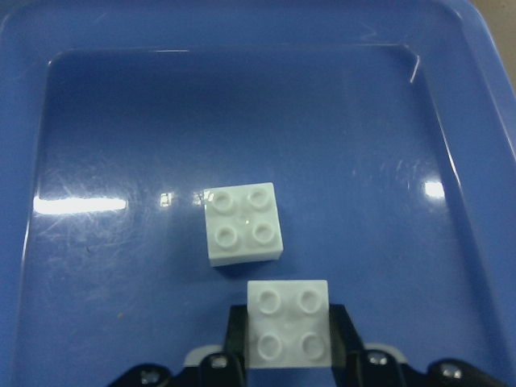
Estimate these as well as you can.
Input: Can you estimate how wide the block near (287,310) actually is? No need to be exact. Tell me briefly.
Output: roughly 31 mm
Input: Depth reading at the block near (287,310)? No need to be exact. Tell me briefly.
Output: It's roughly 146 mm from the lens.
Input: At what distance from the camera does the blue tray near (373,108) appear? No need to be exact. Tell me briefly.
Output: It's about 213 mm away.
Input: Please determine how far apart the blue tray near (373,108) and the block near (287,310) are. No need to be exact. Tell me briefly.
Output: roughly 128 mm
